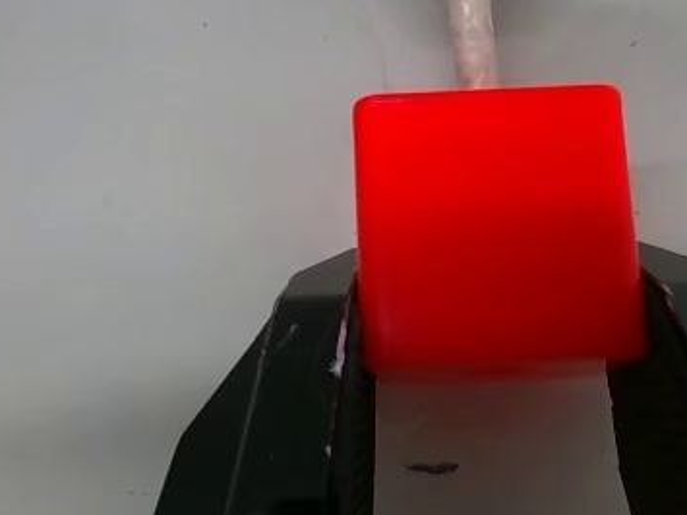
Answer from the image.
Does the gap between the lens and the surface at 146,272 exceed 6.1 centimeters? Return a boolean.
true
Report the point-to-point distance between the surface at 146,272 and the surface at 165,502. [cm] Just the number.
4.5
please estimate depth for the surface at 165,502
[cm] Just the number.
6.3
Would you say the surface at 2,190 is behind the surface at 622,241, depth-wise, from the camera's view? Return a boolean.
true
